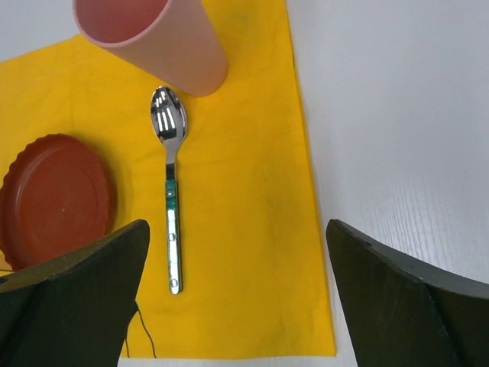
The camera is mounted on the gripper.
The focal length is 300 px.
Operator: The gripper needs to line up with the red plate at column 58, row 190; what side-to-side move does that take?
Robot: 22.2 cm to the left
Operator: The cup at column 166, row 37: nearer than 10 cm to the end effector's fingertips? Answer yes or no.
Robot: No
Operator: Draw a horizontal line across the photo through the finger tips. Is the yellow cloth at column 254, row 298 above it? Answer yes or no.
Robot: No
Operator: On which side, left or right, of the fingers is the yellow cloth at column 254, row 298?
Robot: Right
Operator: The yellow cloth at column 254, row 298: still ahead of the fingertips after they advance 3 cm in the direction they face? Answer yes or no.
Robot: No
